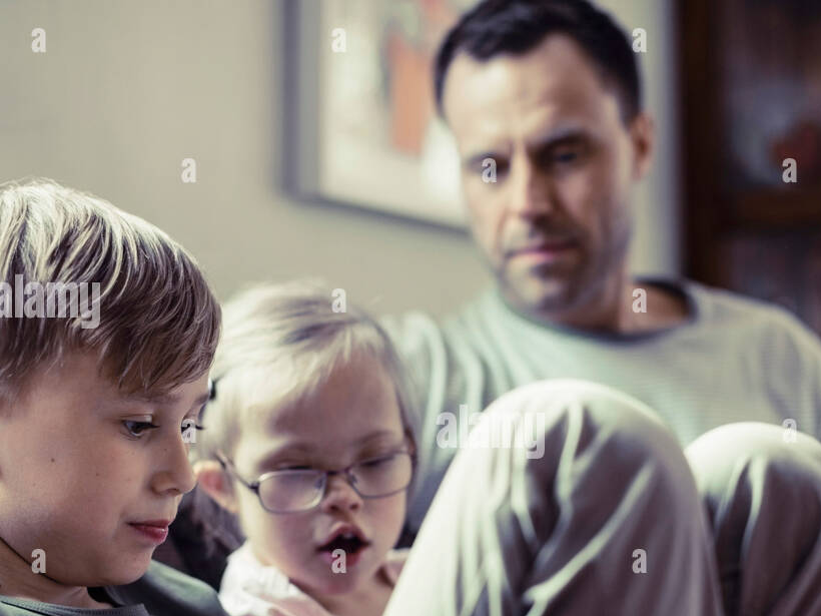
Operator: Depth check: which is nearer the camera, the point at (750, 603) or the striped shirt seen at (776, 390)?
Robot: point at (750, 603)
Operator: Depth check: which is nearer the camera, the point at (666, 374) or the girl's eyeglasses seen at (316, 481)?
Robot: girl's eyeglasses seen at (316, 481)
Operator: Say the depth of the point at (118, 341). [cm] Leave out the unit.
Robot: 114.2
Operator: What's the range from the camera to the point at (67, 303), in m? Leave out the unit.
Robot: 1.126
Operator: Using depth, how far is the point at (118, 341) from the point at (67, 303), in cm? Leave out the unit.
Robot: 4.0
